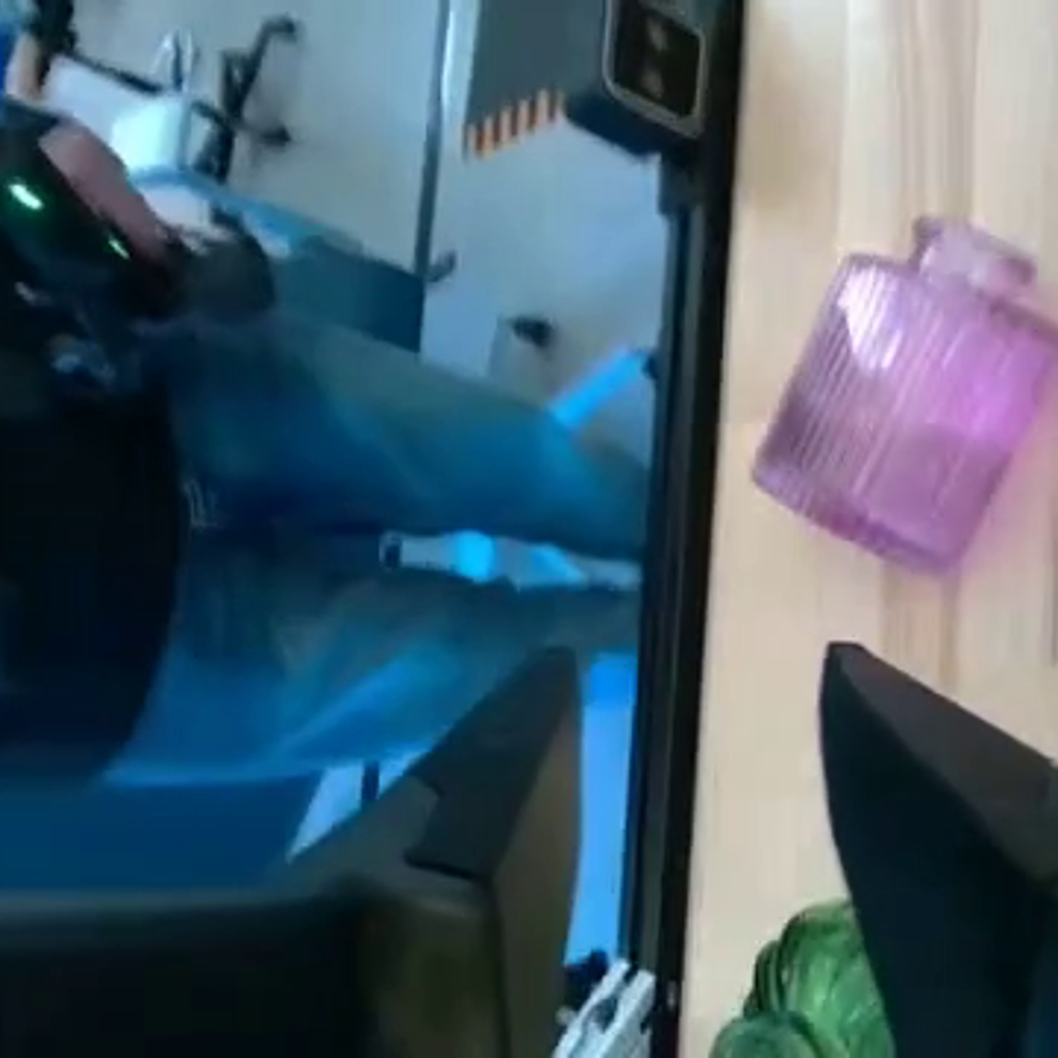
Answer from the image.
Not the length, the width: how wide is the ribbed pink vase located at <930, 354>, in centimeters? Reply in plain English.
A grasp on the ribbed pink vase located at <930, 354> requires a jaw opening of about 6.2 cm.
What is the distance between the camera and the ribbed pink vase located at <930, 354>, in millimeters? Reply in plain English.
The distance between the lens and the ribbed pink vase located at <930, 354> is 246 mm.
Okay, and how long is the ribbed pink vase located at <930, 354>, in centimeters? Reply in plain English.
At full length, the ribbed pink vase located at <930, 354> measures close to 9.1 cm.
